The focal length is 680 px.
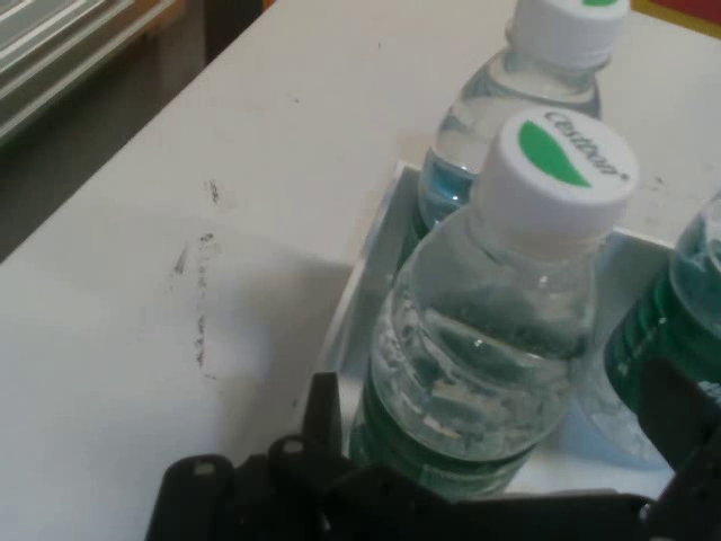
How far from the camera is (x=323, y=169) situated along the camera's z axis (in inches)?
16.38

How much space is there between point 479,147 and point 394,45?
29.9 cm

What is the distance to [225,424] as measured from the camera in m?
0.30

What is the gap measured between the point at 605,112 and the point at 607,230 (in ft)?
1.29

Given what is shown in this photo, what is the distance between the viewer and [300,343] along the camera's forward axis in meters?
0.33

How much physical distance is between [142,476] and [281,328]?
93mm

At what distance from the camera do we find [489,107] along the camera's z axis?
0.790ft

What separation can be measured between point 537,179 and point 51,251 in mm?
279

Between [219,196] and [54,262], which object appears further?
[219,196]

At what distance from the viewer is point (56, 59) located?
545mm

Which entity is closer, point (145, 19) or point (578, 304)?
point (578, 304)

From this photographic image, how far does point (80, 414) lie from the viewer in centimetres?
29.1

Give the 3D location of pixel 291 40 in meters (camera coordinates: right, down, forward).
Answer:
(-0.052, -0.168, 0.502)

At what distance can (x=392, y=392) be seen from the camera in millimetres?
194

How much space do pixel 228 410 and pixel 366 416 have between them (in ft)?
0.34

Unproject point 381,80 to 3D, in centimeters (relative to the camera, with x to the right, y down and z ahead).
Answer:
(1.4, -13.5, 48.7)

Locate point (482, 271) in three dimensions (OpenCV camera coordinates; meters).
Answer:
(0.029, 0.000, 0.166)

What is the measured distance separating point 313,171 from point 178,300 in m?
0.12

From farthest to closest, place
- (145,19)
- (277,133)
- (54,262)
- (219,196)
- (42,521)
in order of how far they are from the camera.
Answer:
(145,19) > (277,133) > (219,196) > (54,262) > (42,521)

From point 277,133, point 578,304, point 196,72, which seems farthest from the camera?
point 196,72

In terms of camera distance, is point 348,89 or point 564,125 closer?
point 564,125

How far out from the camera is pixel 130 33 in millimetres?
634

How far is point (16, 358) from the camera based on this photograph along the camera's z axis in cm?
30.3
